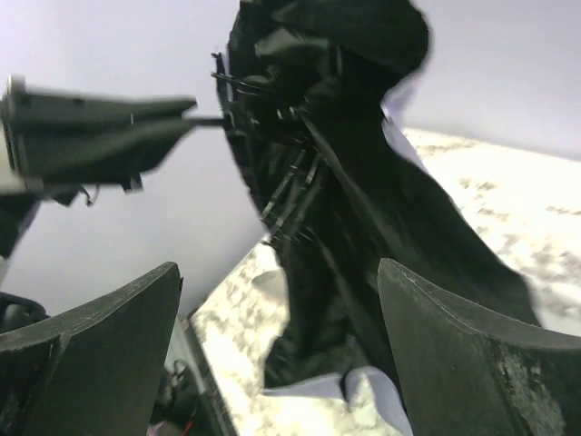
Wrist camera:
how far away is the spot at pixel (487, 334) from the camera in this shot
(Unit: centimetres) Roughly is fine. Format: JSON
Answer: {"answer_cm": 7}
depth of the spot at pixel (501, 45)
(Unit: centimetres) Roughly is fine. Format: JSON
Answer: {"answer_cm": 51}
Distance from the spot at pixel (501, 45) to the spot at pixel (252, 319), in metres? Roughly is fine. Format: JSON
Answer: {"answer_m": 0.67}
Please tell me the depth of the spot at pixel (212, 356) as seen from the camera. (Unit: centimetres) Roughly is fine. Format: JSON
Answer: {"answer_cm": 79}
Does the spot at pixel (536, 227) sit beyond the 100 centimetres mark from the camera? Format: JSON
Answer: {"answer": false}
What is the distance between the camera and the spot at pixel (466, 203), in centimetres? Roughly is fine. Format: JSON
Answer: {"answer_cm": 64}
